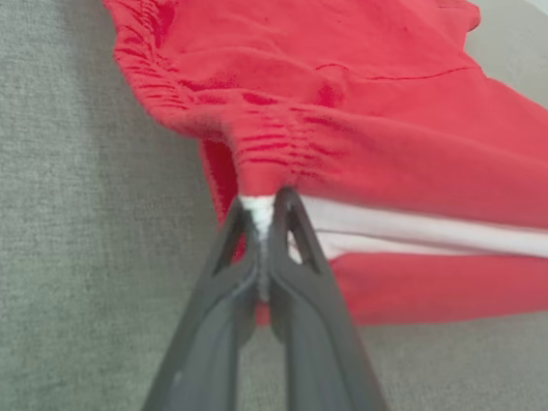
In this image, the depth of the spot at pixel (532,23) is roughly 531 millimeters.
In this image, the depth of the spot at pixel (171,290) is roughly 151 millimeters.
In this image, the depth of the spot at pixel (51,25) is roughly 171 millimeters.
In this image, the depth of the spot at pixel (146,3) is roughly 177 millimeters.
In this image, the depth of the spot at pixel (24,229) is roughly 135 millimeters.
